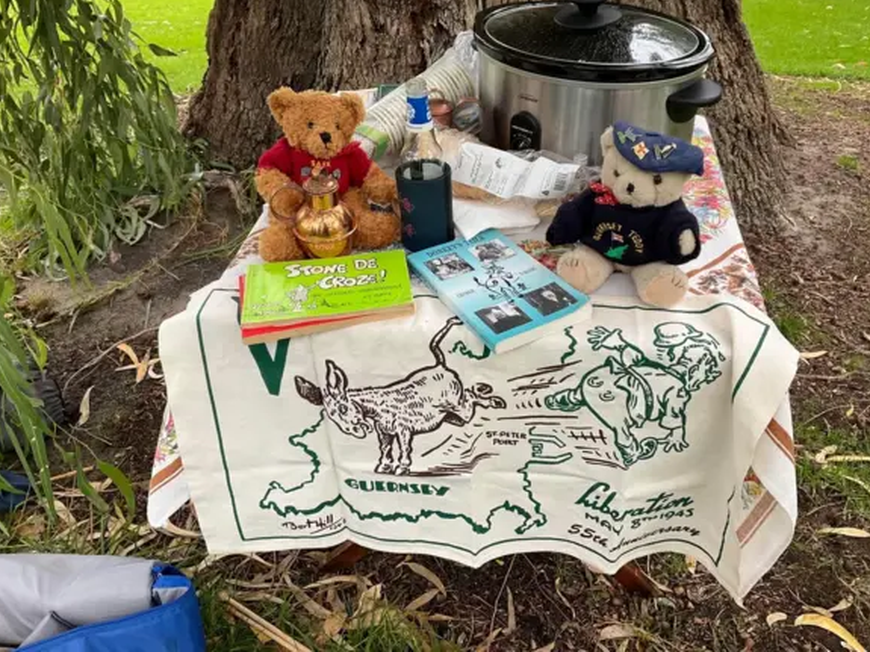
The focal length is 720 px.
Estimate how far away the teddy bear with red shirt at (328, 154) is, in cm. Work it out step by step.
Opposite edges: (286, 86), (286, 261)
True span ≈ 28.6 cm
Span in the image = 261 - 86 = 175 px
Depth = focal length * true span / span in the image = 720 * 28.6 / 175 = 117.7 cm
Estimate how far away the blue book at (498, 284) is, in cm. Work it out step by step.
Opposite edges: (407, 256), (589, 311)
True span ≈ 27.8 cm
Span in the image = sqrt((589 - 407)^2 + (311 - 256)^2) = 190 px
Depth = focal length * true span / span in the image = 720 * 27.8 / 190 = 105.3 cm
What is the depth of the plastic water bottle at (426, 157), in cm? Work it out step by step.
Opposite edges: (414, 82), (429, 248)
True span ≈ 26.6 cm
Span in the image = sqrt((429 - 414)^2 + (248 - 82)^2) = 167 px
Depth = focal length * true span / span in the image = 720 * 26.6 / 167 = 114.7 cm
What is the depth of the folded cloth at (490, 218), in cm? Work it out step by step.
Opposite edges: (452, 216), (540, 222)
True span ≈ 14.9 cm
Span in the image = sqrt((540 - 452)^2 + (222 - 216)^2) = 88 px
Depth = focal length * true span / span in the image = 720 * 14.9 / 88 = 121.9 cm
